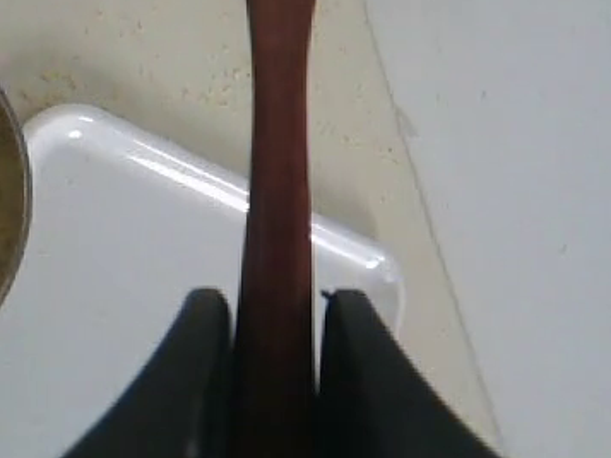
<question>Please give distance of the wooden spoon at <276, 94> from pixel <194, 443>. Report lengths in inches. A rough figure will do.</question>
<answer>2 inches</answer>
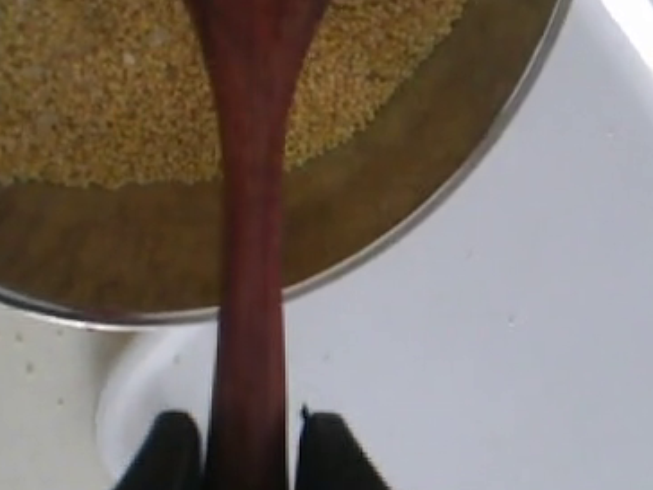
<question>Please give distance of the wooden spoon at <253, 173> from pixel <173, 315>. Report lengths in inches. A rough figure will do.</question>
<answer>2 inches</answer>
